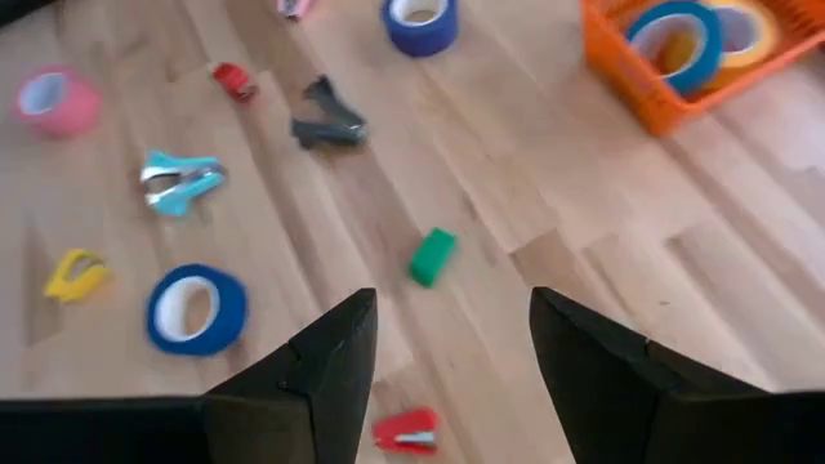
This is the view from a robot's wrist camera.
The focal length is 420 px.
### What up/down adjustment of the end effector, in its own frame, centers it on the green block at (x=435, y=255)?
5.4 centimetres down.

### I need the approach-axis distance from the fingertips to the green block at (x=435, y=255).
15.5 centimetres.

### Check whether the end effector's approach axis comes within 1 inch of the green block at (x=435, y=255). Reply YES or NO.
NO.

